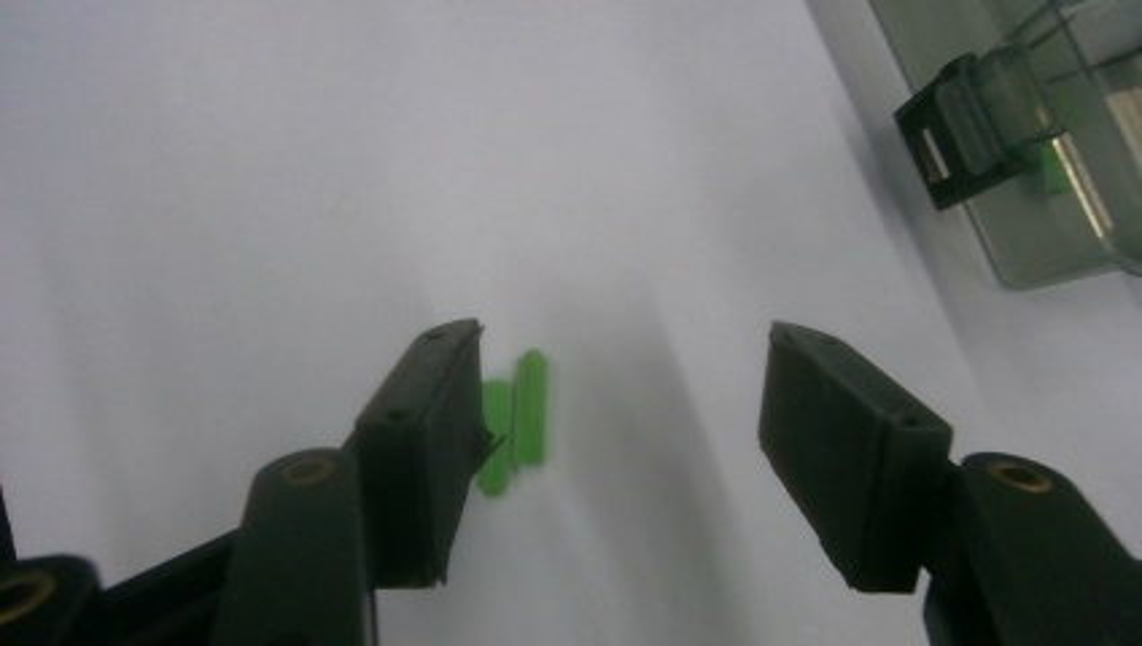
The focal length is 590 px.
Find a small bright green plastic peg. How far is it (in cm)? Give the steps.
Position in the image: (529, 429)
Opposite edges: (528, 464), (532, 351)
Apparent span = √((532 − 528)² + (464 − 351)²) = 113 px
Actual span ≈ 2.6 cm
Distance = focal length × actual span / apparent span = 590 × 2.6 / 113 = 13.6 cm
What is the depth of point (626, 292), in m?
0.140
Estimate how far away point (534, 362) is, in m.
0.135
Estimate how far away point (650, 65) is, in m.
0.148
